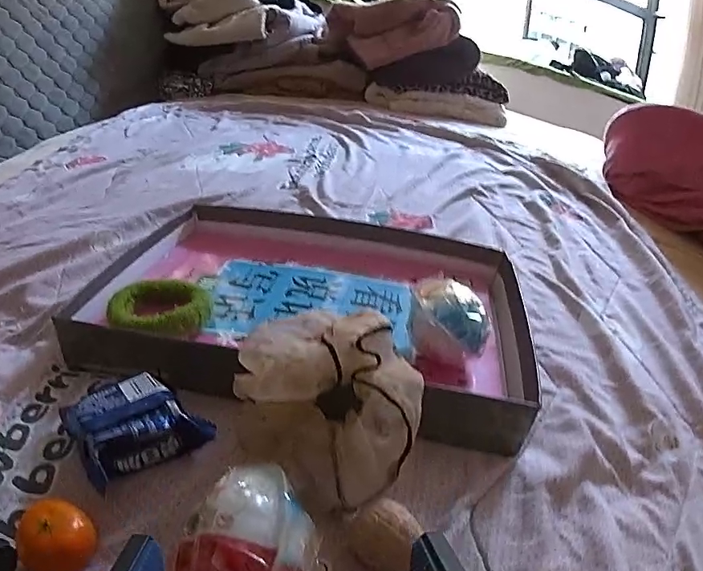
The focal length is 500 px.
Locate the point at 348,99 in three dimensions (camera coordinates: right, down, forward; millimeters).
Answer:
(5, -534, 1338)

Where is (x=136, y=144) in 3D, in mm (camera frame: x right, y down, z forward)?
(-346, -256, 757)

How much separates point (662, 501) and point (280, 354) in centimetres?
24.1

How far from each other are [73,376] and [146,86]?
1260 millimetres

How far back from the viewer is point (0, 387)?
255 mm

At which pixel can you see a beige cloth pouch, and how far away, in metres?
[336, 409], 0.212 metres

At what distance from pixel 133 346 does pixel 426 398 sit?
172mm

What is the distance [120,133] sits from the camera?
0.831m

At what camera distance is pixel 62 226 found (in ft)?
1.572

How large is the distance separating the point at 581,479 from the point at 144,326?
0.915 feet

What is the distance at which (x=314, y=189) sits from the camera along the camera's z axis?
0.606 m

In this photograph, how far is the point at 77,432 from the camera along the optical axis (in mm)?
211

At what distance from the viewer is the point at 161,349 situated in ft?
0.881

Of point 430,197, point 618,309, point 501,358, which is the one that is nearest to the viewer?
point 501,358

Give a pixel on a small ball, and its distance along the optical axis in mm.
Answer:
(453, 321), 283 mm

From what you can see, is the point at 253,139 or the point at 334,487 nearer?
the point at 334,487

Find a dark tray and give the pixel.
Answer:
(517, 337)

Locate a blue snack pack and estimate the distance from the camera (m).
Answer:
[132, 433], 0.206 m

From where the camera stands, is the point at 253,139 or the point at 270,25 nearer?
the point at 253,139

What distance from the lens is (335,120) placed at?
97.1 cm

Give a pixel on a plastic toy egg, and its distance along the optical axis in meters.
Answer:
[248,549], 0.143 meters

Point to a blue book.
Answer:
(321,298)

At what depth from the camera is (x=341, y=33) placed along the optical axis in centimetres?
129.7
